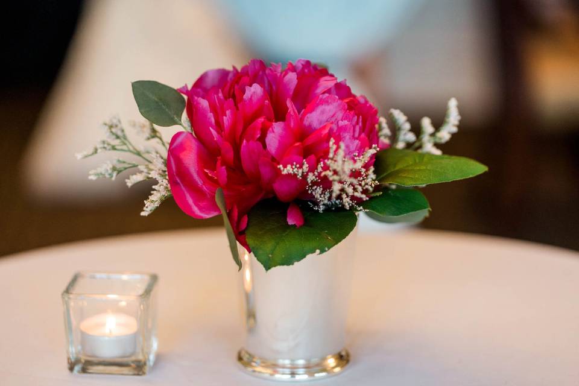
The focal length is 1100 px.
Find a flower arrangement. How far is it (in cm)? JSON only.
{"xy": [282, 156], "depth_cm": 68.8}
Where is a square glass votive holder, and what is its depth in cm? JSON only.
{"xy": [110, 322], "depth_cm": 75.8}
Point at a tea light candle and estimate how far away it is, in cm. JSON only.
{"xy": [109, 335], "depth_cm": 75.3}
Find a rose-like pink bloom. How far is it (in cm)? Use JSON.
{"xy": [263, 136], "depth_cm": 69.5}
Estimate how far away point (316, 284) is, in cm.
74.9
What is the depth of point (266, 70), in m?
0.730
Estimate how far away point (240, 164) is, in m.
0.708
